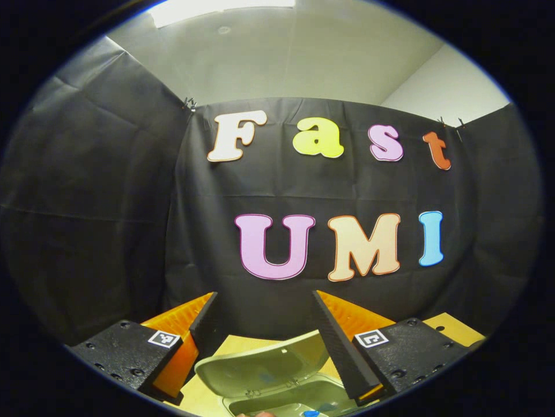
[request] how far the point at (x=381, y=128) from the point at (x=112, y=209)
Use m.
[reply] 1.162 metres
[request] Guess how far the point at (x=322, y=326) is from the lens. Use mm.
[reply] 99 millimetres
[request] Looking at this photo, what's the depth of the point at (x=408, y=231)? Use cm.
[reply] 64.2 centimetres
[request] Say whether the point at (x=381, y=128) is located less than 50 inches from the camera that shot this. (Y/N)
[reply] Y
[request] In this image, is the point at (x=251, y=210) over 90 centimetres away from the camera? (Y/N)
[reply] N
